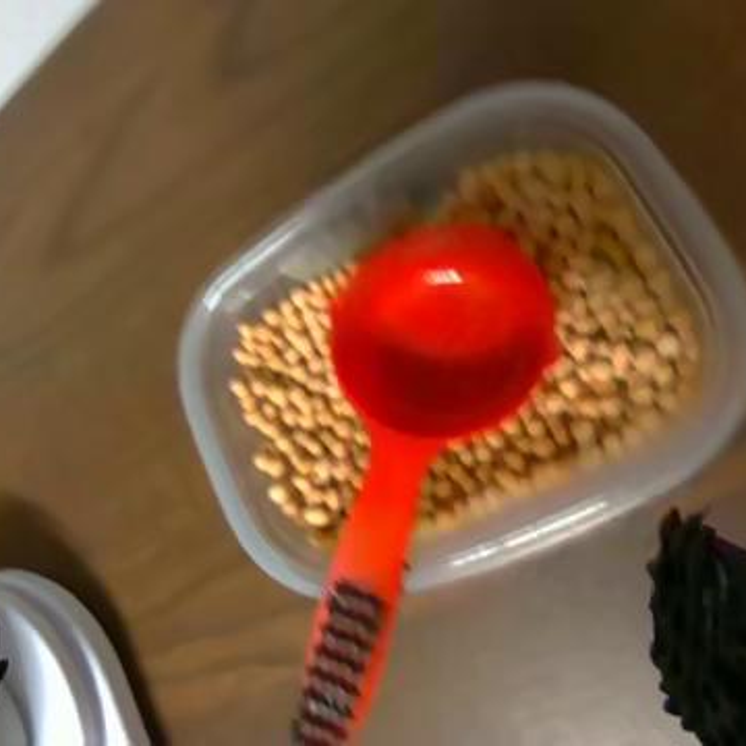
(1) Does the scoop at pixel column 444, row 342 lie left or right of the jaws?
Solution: Hmm, right.
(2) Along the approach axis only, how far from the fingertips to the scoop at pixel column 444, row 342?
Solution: 11.2cm.
